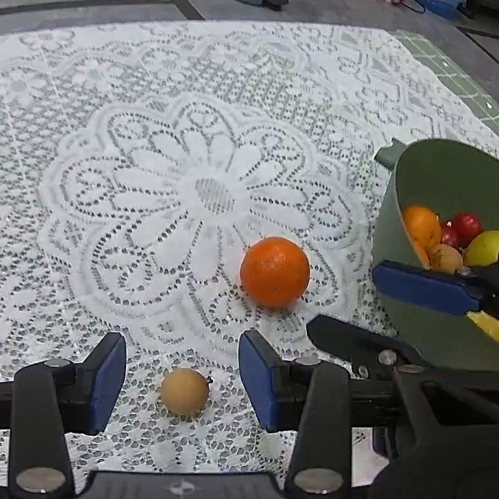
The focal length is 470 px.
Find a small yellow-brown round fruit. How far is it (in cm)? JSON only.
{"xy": [184, 392], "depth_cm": 23.6}
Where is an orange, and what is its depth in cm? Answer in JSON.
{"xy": [275, 265], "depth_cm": 27.9}
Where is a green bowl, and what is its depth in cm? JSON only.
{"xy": [448, 177], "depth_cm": 34.8}
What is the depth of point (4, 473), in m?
0.21
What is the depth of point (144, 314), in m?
0.28
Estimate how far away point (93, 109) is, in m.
0.40
